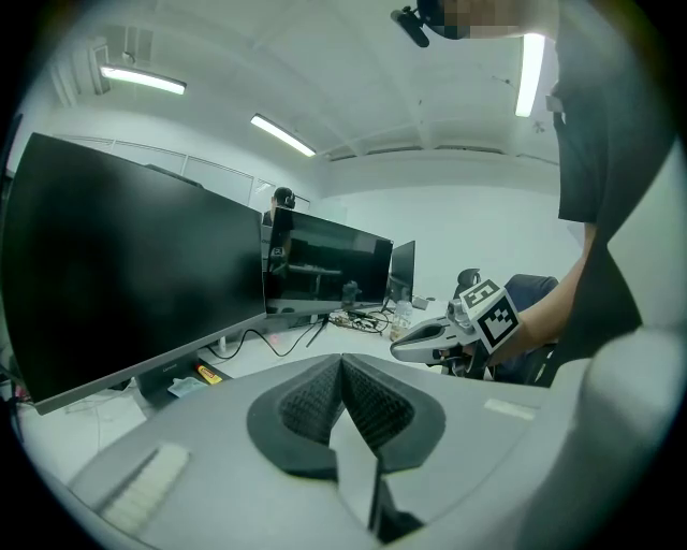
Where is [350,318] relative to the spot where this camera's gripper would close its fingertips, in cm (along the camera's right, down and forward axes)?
(2.8, 19.2, 75.5)

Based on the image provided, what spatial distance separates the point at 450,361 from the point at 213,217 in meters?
0.512

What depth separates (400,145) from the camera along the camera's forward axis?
2807 mm

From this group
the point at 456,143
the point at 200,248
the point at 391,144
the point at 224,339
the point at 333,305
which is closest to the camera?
the point at 200,248

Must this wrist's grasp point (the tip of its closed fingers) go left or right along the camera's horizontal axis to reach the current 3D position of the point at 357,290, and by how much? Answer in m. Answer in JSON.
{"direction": "right", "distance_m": 0.057}

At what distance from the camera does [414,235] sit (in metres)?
2.708

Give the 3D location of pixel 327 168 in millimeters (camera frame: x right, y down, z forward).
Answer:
(-420, -2779, 3803)

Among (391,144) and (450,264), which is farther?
(391,144)

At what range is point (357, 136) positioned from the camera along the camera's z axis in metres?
2.708

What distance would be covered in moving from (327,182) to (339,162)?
1.938 feet

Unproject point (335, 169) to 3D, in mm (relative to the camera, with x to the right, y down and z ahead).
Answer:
(-214, -2648, 3676)

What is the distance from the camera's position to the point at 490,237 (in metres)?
2.079

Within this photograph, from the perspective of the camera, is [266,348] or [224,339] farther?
[266,348]

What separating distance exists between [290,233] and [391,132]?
11.615ft

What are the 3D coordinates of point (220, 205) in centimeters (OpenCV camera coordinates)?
(-28.2, -15.6, 30.2)

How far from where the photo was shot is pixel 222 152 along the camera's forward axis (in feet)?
6.340

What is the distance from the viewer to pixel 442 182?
246.1 centimetres

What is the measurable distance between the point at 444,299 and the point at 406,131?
3.205 m

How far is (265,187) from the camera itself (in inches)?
107.78

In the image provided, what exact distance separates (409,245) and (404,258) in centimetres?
12.4

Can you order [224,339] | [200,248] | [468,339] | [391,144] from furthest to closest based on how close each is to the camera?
[391,144]
[224,339]
[200,248]
[468,339]

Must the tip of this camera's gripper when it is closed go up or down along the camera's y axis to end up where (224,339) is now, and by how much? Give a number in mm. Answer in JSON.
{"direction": "down", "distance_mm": 153}

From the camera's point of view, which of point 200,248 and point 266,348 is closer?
point 200,248

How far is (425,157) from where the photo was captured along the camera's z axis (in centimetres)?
260.7

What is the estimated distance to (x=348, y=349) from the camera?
571 millimetres

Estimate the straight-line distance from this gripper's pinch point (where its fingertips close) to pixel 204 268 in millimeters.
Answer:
339

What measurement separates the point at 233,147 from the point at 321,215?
7.612 feet
